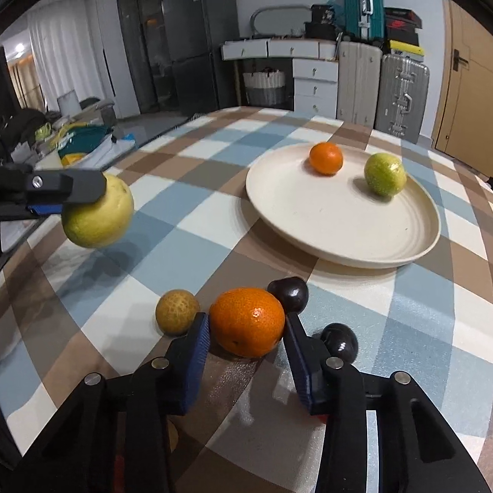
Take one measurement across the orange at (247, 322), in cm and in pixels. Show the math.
Actual size ≈ 3.8 cm
Edge pixels: (247, 287), (247, 358)
Size in pixels = 358 - 287 = 71 px
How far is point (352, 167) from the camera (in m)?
0.253
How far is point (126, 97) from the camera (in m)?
2.209
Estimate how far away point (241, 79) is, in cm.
162.3
